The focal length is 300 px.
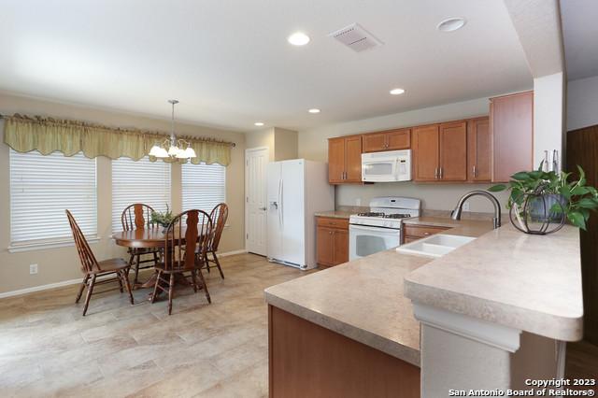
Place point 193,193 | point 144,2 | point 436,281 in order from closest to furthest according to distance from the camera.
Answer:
point 436,281 → point 144,2 → point 193,193

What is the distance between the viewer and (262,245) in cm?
562

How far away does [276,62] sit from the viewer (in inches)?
105

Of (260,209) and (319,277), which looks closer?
(319,277)

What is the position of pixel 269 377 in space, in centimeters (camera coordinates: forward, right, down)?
(120, -12, 71)

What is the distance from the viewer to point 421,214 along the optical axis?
14.1ft

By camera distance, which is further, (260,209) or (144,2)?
(260,209)

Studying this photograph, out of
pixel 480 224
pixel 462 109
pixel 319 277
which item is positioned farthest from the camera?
pixel 462 109

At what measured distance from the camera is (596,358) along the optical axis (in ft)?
7.54

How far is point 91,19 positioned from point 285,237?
372 cm

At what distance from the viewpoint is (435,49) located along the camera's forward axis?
2436 millimetres

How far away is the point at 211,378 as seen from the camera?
206cm

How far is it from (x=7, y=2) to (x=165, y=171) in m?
3.15

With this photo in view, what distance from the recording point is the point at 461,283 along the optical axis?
0.61 meters

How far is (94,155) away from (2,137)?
0.90 m

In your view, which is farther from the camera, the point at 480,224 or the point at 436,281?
the point at 480,224

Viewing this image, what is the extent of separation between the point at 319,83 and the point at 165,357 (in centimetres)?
286

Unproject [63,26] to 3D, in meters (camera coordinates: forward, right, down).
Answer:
(2.11, -1.63, -1.19)

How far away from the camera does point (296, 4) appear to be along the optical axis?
72.6 inches

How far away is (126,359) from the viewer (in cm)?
229

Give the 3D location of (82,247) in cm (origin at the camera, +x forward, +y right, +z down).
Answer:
(312, -221, 49)

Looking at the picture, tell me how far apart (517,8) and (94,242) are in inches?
195

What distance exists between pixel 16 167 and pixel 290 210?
139 inches
